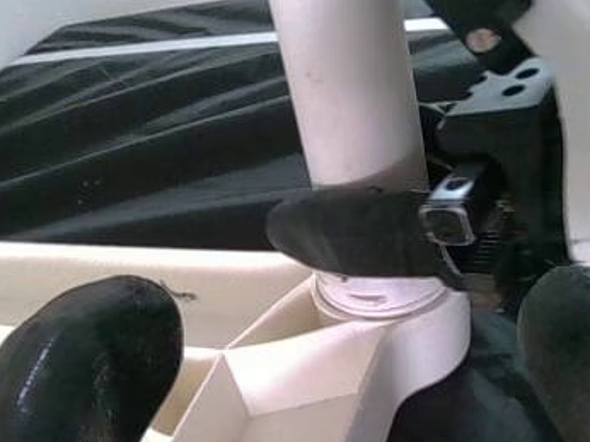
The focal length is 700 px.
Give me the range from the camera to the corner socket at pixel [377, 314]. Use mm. 225 millimeters.
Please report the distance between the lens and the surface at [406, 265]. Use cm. 19.2 centimeters.
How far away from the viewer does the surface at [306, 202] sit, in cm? 21.4 centimeters.
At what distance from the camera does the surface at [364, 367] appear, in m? 0.225 meters.
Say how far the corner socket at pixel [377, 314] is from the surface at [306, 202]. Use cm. 4.5 centimeters.
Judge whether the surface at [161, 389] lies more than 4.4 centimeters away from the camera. Yes.
